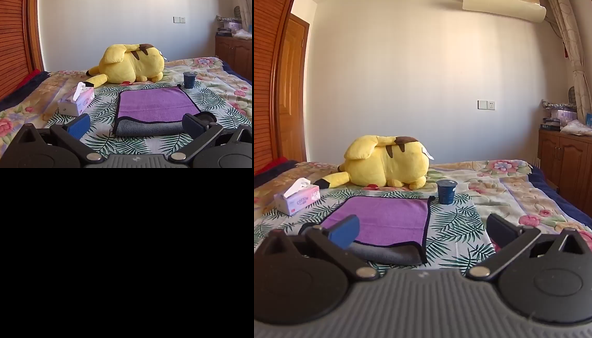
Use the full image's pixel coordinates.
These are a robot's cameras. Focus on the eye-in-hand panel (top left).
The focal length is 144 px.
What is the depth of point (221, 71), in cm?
93.2
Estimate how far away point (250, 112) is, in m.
0.423
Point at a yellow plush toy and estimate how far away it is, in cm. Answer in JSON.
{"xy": [132, 65], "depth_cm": 80.4}
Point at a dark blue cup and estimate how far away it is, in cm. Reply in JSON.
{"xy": [189, 79], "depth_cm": 64.1}
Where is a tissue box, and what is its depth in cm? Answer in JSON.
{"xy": [76, 102], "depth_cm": 45.1}
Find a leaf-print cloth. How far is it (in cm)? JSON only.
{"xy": [105, 100], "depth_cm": 58.0}
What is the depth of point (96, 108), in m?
0.522
